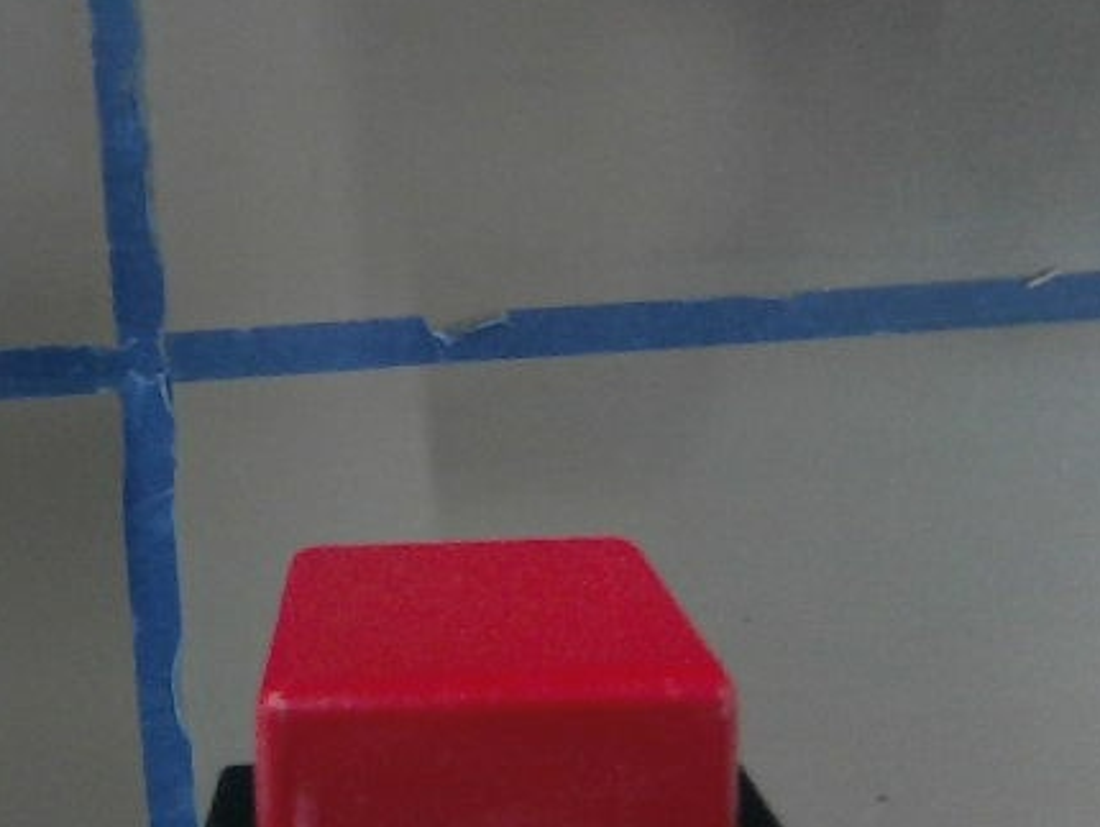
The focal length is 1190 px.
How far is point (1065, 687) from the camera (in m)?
0.26
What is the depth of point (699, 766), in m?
0.12
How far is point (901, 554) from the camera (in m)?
0.25
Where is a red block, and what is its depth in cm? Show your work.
Location: (495, 774)
Edges: (257, 775), (735, 775)
Apparent size = 735 − 257 = 478 px
Physical size ≈ 4.9 cm
Depth = focal length × physical size / apparent size = 1190 × 4.9 / 478 = 12.2 cm
